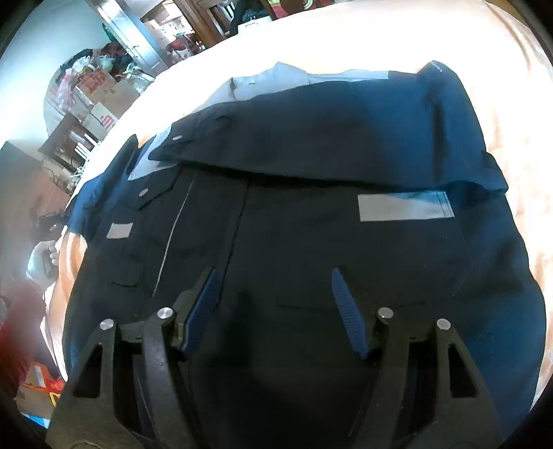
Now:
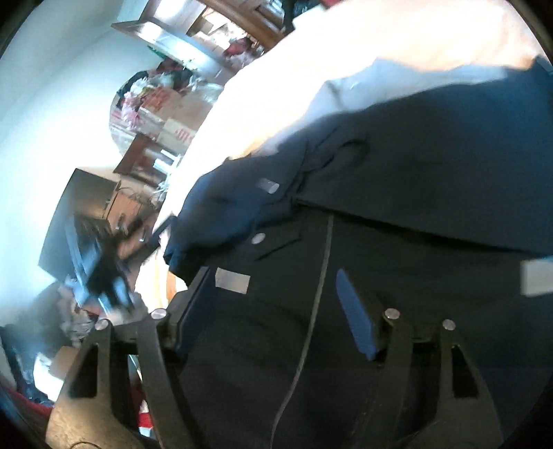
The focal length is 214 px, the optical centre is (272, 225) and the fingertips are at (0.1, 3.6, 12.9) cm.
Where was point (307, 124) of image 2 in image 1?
[201, 109]
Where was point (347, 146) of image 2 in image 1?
[218, 120]
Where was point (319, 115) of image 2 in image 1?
[213, 102]
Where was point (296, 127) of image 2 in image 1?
[194, 111]
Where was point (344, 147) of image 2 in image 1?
[216, 121]
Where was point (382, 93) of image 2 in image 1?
[272, 87]
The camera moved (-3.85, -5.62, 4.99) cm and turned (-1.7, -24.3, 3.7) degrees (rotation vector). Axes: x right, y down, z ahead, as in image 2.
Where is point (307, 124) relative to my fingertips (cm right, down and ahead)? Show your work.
In image 1: (201, 109)
Lens distortion: too large to triangulate
Estimated depth ≈ 25.0 cm
Right of the camera ≈ 4.4 cm
Down from the camera ≈ -12.9 cm
Offset = (right, down, depth) − fingertips = (4.4, -12.9, 25.0) − (0.1, 3.6, 12.9) = (4.3, -16.5, 12.1) cm
Between the fingers? no
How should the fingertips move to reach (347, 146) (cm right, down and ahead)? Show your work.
In image 1: (218, 120)
Lens distortion: too large to triangulate
Estimated depth ≈ 18.1 cm
Right of the camera ≈ 7.0 cm
Down from the camera ≈ -7.3 cm
Offset = (right, down, depth) − fingertips = (7.0, -7.3, 18.1) − (0.1, 3.6, 12.9) = (6.9, -10.9, 5.2) cm
Between the fingers? no
